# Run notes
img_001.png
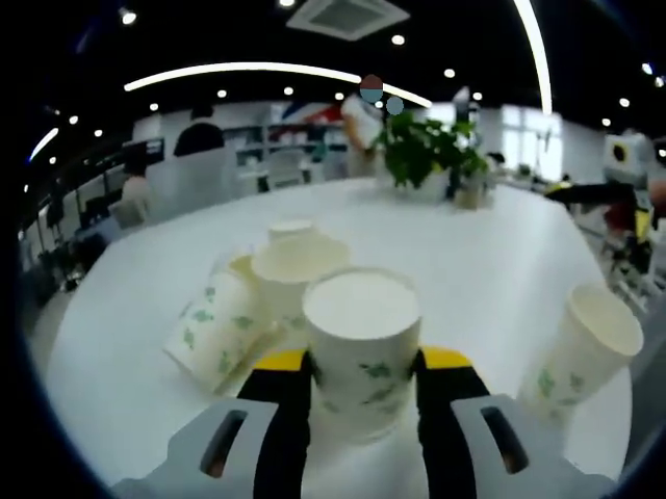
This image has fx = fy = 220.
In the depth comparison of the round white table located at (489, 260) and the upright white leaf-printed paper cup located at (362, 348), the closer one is the upright white leaf-printed paper cup.
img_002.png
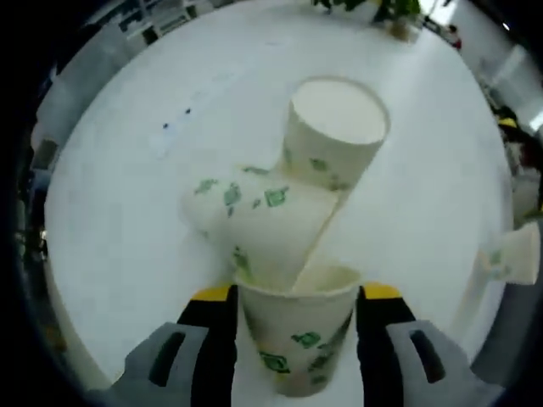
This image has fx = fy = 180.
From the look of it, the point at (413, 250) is 14.0 cm from the camera.
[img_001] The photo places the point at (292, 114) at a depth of 443.4 cm.
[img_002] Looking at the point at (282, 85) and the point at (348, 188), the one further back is the point at (282, 85).
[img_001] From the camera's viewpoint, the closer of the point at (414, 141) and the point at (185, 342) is the point at (185, 342).
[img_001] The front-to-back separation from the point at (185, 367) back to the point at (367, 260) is 22.5 cm.
